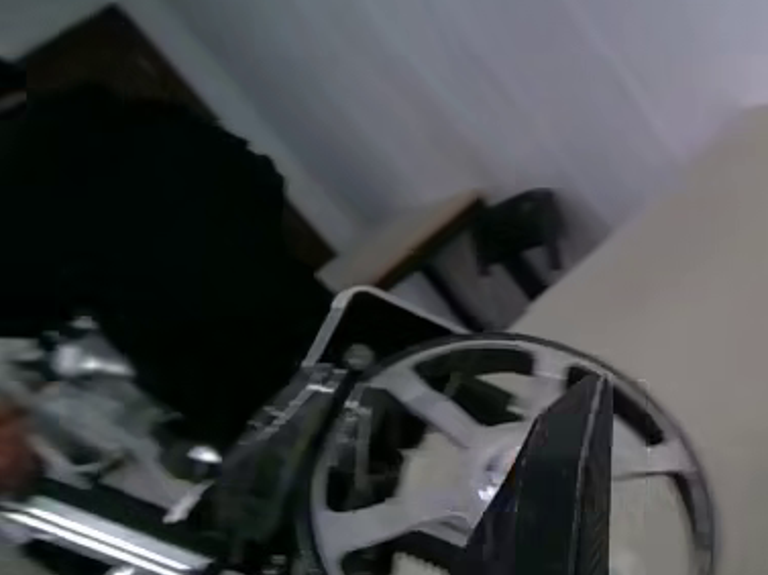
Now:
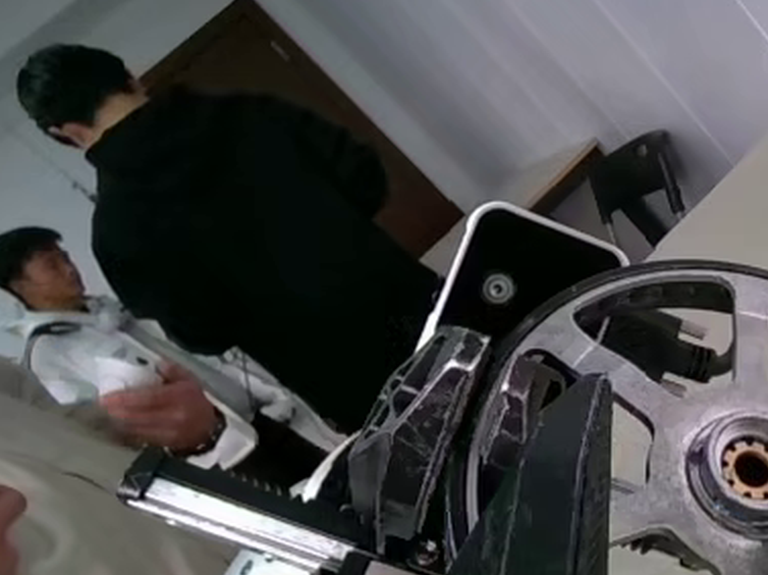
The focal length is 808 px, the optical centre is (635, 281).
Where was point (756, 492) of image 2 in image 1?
hidden
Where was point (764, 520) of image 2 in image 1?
out of view
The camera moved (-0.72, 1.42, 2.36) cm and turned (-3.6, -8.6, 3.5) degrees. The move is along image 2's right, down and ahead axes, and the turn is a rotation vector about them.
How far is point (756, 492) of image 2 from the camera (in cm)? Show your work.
In image 1: hidden, so can't triangulate
Depth by eye ≈ 11.3 cm
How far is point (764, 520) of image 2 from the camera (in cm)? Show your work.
In image 1: out of view, so can't triangulate
Depth by eye ≈ 11.2 cm
